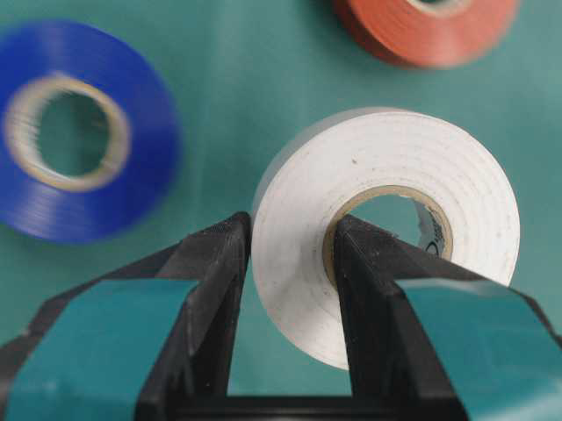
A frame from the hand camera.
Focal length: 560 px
Could you estimate how far the point at (341, 157) is from the camera in inches? Answer in JSON.
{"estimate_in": 5.3}
Estimate how far from the lens the point at (280, 130) is. Use inches. Answer in JSON.
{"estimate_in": 8.9}
Which has the larger distance to the camera, the point at (185, 64) or the point at (377, 237)? Answer in JSON.
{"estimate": "point at (185, 64)"}
What distance is the point at (195, 74) from the camera at in inches? Answer in JSON.
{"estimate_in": 8.5}
